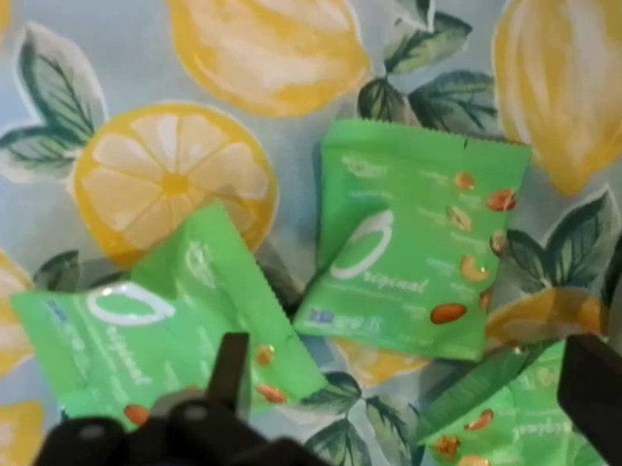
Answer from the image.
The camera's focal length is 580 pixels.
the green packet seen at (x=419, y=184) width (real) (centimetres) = 7.3
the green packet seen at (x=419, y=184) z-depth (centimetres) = 23.4
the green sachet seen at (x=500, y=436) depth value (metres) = 0.234
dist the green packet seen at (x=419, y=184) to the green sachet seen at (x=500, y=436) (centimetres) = 10.6
